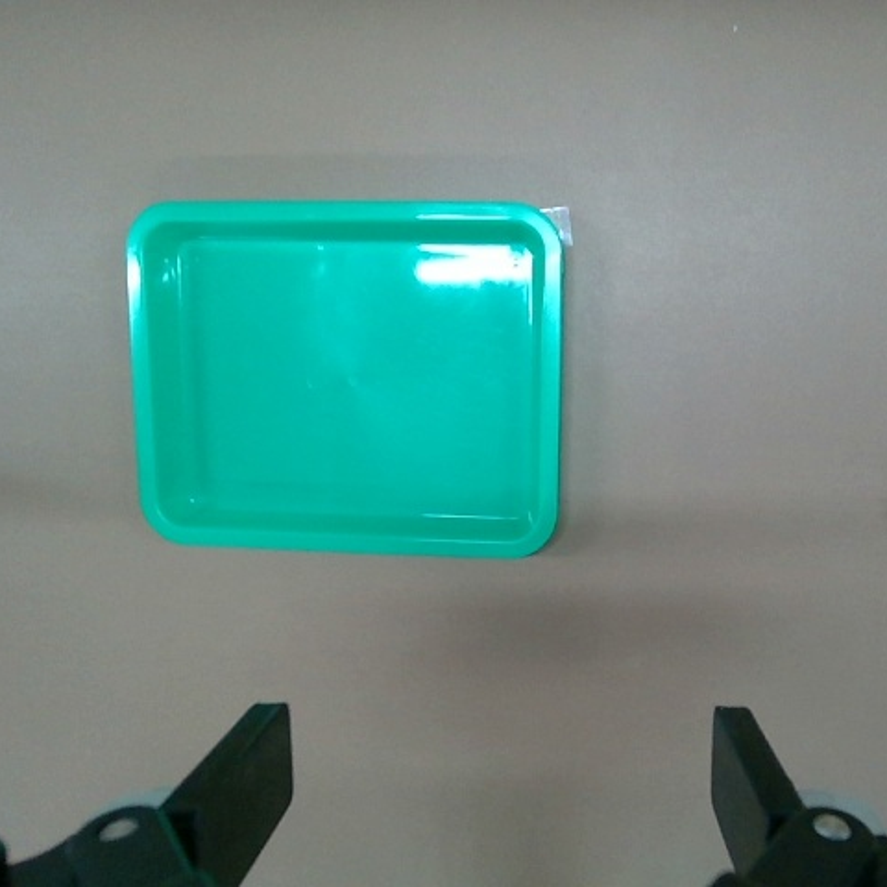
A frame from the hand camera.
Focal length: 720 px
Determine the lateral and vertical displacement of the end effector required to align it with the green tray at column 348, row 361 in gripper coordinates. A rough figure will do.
15 cm to the left, 10 cm up
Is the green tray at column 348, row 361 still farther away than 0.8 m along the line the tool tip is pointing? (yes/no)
No
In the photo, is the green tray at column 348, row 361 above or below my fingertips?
Above
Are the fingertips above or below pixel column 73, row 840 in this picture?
Above
